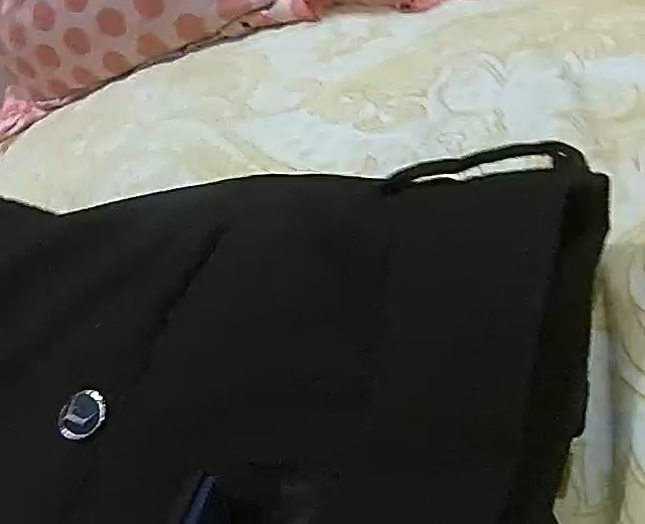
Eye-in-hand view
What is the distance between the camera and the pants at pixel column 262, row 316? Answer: About 0.151 m
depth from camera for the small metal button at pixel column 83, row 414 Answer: About 0.158 m
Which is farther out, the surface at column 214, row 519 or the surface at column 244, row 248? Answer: The surface at column 244, row 248
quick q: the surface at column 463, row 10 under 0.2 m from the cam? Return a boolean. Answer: False
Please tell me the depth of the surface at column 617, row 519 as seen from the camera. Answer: About 0.100 m
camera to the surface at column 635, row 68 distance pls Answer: About 0.211 m
